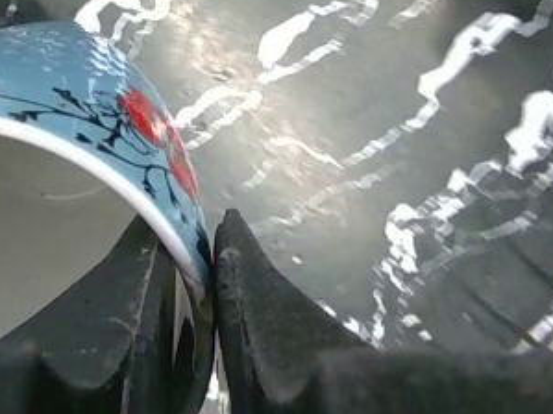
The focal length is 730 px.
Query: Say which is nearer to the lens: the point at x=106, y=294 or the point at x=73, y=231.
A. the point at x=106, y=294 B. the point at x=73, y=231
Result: A.
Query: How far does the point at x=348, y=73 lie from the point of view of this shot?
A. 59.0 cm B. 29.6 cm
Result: B.
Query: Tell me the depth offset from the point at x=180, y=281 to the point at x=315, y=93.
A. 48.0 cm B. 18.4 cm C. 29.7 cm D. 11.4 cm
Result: B.
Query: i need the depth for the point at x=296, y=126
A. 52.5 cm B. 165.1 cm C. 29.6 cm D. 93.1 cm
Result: C.
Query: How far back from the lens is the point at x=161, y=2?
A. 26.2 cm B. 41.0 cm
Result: A.
